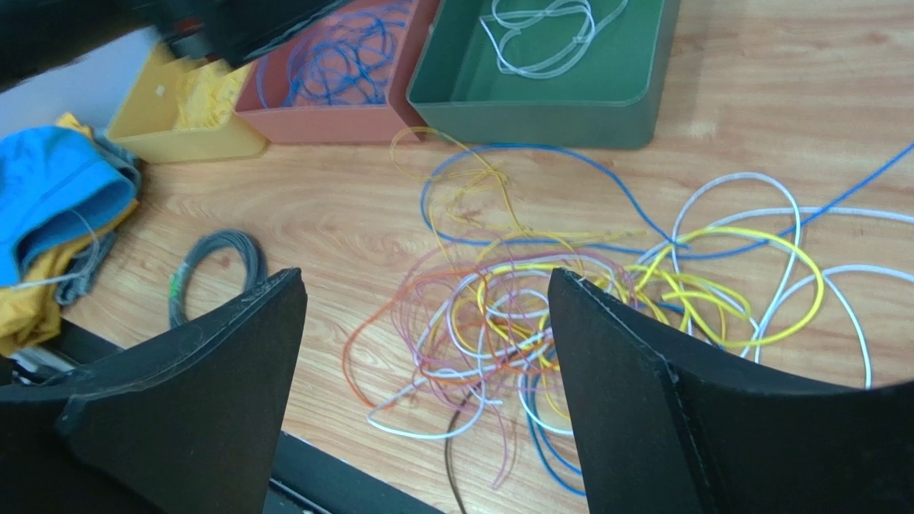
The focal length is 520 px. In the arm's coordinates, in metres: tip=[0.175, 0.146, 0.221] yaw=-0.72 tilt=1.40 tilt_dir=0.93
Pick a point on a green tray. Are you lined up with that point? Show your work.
Green tray: pixel (591, 107)
Where the gripper would land if it went straight down: (574, 401)
Gap right in the image: about 0.046 m
Gap up in the image: about 0.173 m
Image right, in the arm's axes = (cos(yaw), sin(yaw)) = (cos(-0.72), sin(-0.72)) = (0.752, -0.659)
Image up, in the arm's axes = (-sin(yaw), cos(yaw)) = (0.659, 0.752)
Move = gap right * image right + gap up * image up = 0.046 * (0.752, -0.659) + 0.173 * (0.659, 0.752) = (0.149, 0.100) m
Target = tip + move = (0.175, 0.146) + (0.149, 0.100) = (0.324, 0.246) m
Length of the move = sqrt(0.149^2 + 0.100^2) = 0.179 m
Lined up (within 0.02 m)? 0.179 >= 0.02, so no
